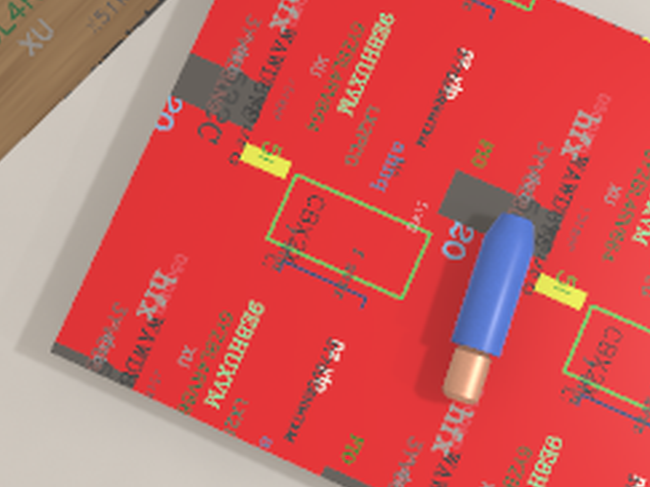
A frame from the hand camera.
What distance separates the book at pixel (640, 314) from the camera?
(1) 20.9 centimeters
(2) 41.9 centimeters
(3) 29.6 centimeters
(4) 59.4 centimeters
(3)
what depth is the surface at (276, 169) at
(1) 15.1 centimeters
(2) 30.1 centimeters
(2)
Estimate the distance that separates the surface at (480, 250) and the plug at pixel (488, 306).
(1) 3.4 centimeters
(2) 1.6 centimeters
(2)
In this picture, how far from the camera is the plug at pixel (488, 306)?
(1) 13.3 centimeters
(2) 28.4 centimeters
(2)
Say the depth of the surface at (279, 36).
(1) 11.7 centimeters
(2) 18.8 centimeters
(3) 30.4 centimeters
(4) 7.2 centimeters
(3)
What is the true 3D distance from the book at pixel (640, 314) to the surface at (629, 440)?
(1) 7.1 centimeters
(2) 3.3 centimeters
(2)
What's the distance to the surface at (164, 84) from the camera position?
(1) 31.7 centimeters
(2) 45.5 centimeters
(1)
